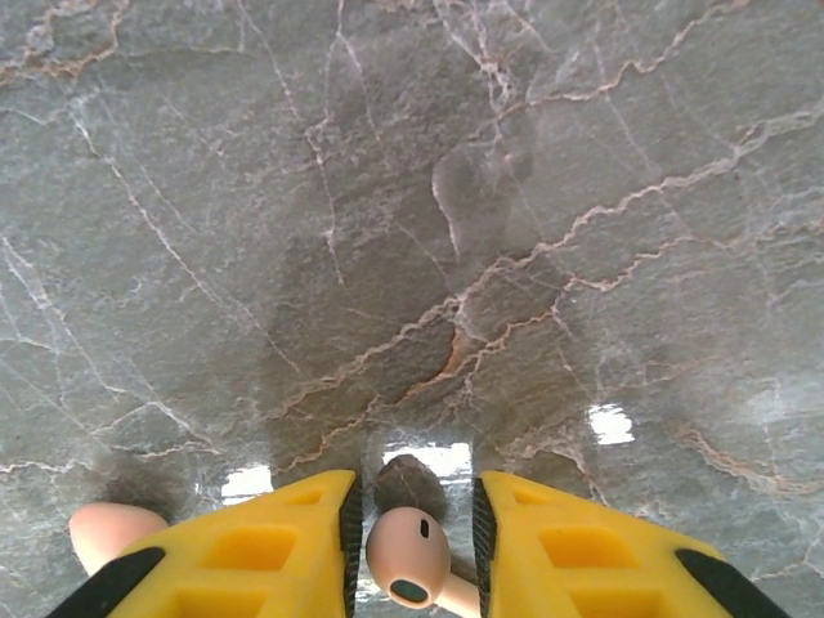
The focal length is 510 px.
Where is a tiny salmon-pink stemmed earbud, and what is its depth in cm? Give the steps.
Position in the image: (407, 546)
Edge pixels: (385, 591), (450, 554)
Size in pixels = sqrt((450 - 385)^2 + (591 - 554)^2) = 75 px
Physical size: about 1.3 cm
Distance = focal length * physical size / size in pixels = 510 * 1.3 / 75 = 8.8 cm
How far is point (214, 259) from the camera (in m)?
0.08
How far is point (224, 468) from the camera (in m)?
0.09
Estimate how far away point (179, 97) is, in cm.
7.1
